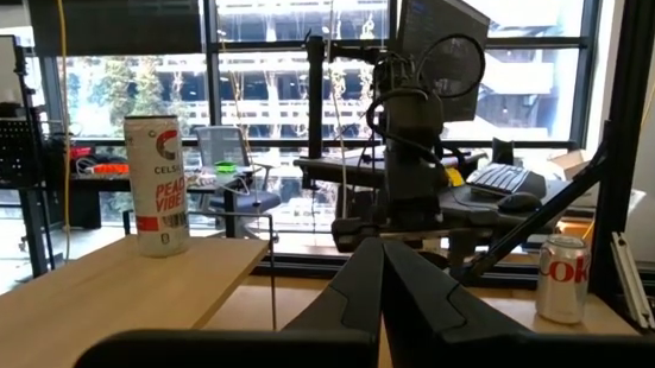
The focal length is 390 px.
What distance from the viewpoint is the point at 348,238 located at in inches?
16.86

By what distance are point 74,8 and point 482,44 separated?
3634 millimetres

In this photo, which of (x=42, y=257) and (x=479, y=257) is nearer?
(x=479, y=257)

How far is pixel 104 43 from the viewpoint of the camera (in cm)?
343.3

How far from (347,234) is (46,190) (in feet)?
7.58

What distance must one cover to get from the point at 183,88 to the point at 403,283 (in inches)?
145.62

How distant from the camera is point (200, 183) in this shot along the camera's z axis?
210.7 cm

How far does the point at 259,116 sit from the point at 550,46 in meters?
2.62

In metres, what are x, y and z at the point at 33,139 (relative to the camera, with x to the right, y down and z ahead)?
(-1.532, -0.232, 2.045)

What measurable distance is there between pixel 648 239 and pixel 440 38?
2.82 meters

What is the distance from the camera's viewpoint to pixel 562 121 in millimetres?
3360

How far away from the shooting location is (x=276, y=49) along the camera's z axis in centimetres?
334.3

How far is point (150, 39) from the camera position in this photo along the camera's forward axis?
133.46 inches

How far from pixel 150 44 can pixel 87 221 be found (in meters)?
1.64

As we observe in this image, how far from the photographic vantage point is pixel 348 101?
10.739 ft

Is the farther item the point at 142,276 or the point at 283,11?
the point at 283,11

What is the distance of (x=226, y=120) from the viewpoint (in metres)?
3.45

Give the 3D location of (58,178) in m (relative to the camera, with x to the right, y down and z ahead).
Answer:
(-1.492, -0.029, 2.172)

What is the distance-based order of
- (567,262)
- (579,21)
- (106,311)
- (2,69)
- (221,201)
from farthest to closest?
1. (579,21)
2. (2,69)
3. (221,201)
4. (567,262)
5. (106,311)

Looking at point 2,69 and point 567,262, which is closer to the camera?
point 567,262

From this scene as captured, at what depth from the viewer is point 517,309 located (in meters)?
0.59

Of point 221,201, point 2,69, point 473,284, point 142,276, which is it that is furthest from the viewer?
point 2,69

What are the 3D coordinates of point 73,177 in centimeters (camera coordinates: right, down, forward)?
(-139.8, -3.5, 214.9)
